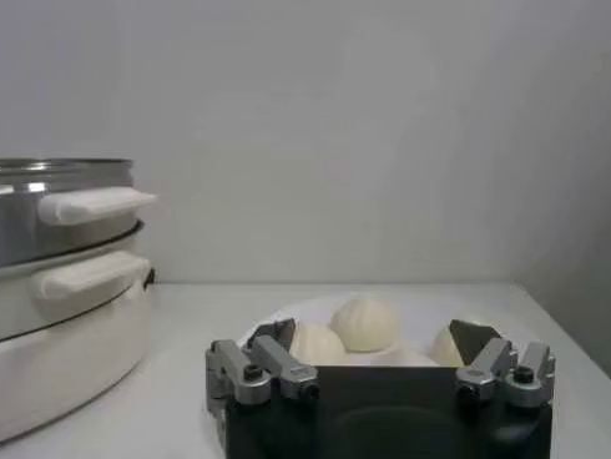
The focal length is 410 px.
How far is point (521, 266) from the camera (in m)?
0.653
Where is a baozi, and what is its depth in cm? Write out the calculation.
Position in the image: (365, 323)
Edges: (331, 324), (397, 324)
Size in pixels = 397 - 331 = 66 px
Real size ≈ 7.2 cm
Depth = focal length × real size / size in pixels = 410 × 7.2 / 66 = 44.7 cm
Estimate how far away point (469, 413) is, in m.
0.138
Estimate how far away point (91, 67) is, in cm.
62.6
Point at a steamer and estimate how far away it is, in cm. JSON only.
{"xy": [95, 202], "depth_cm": 31.2}
